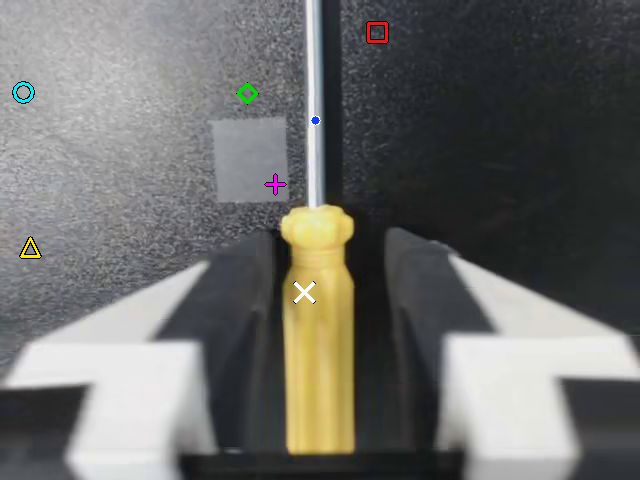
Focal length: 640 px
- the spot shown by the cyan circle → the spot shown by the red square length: 9 cm.
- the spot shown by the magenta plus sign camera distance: 16 cm.
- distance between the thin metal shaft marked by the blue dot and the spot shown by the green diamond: 2 cm.
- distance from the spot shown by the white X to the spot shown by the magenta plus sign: 3 cm.
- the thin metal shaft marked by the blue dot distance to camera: 15 cm.
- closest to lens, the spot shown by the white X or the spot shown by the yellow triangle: The spot shown by the white X.
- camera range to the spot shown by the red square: 14 cm.
